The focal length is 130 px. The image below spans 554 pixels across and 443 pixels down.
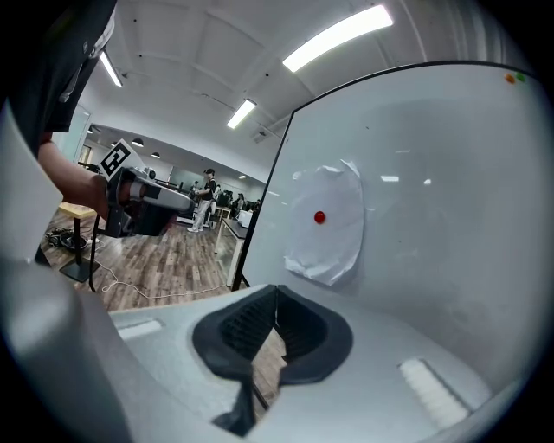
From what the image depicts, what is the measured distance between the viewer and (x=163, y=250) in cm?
182.3

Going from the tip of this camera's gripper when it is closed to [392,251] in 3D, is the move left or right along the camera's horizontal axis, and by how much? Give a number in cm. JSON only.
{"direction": "right", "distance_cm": 20.7}

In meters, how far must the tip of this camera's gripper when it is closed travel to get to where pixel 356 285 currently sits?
0.21

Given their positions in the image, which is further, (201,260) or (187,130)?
(187,130)

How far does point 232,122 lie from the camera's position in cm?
248.1

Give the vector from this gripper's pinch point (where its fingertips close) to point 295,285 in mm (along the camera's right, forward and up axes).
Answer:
(56, 226, -128)

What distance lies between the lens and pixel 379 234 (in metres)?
0.21

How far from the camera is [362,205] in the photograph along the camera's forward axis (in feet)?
0.80

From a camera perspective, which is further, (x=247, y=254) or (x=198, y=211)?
(x=198, y=211)

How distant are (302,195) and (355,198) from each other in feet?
0.52

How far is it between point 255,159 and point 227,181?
1350 mm

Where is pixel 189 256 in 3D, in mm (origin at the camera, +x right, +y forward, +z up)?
(-1572, 2022, -658)

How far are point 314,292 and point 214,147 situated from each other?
4382 mm

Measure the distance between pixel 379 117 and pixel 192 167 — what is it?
17.417 feet

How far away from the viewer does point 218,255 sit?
2.50 m

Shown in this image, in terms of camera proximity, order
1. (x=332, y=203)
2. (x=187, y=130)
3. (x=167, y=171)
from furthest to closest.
1. (x=167, y=171)
2. (x=187, y=130)
3. (x=332, y=203)

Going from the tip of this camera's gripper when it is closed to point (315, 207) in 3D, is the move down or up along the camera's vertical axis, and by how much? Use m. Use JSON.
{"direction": "up", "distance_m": 0.087}

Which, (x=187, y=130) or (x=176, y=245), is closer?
(x=176, y=245)

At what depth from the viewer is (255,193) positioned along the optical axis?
510.5 cm

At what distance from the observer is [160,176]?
3.74m

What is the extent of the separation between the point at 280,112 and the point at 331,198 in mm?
3599

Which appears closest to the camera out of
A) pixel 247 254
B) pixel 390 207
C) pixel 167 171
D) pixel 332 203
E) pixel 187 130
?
pixel 390 207

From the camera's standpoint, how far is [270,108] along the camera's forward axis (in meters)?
2.68

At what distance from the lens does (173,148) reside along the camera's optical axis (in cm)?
297.0

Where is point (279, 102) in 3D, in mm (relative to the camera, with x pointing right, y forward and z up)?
(35, 2436, 2721)

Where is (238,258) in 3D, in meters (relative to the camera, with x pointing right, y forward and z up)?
(-0.573, 1.828, -0.567)

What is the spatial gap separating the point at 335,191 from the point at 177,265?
226.7 cm
